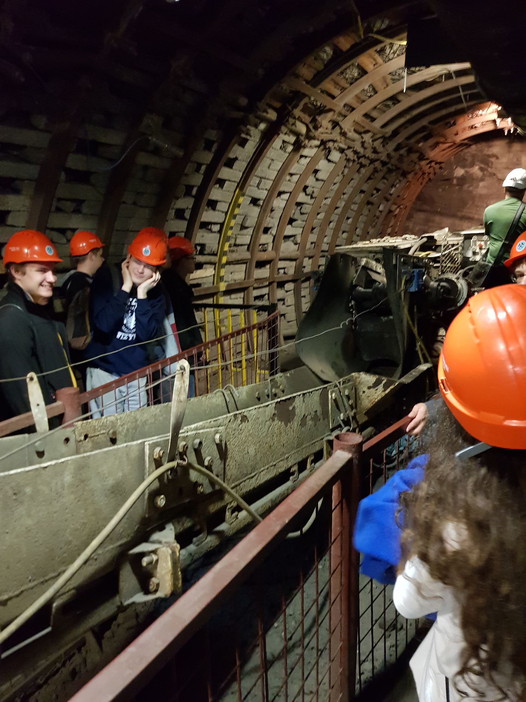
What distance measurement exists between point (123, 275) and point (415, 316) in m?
3.66

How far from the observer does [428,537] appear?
1.21 metres

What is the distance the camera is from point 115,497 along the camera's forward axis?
2.25 metres

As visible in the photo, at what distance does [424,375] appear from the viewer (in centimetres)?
535

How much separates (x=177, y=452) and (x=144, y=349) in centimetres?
198

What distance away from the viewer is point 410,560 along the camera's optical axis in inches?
50.3

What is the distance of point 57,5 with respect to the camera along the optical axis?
367 cm

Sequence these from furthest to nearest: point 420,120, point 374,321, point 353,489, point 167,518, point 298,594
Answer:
point 420,120
point 374,321
point 298,594
point 167,518
point 353,489

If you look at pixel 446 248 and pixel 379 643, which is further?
pixel 446 248

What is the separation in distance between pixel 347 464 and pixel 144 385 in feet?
8.68

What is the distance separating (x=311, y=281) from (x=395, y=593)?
8.51 m

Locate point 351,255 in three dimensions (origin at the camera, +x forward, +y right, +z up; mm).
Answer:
(5836, 1144, 1225)

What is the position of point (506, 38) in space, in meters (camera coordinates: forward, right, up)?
(2.33, 1.25, 1.60)

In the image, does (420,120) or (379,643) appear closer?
(379,643)

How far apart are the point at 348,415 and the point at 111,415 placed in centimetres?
223

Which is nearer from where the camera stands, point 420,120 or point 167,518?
point 167,518

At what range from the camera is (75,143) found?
4242mm

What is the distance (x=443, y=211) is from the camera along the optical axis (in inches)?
514

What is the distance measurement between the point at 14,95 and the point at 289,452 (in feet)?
12.0

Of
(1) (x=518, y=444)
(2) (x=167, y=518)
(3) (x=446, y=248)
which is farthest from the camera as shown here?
(3) (x=446, y=248)

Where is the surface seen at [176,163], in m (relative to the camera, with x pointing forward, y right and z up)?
(5.30, -1.01, 2.19)

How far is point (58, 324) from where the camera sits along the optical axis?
3.62 m

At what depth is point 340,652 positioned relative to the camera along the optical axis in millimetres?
2082
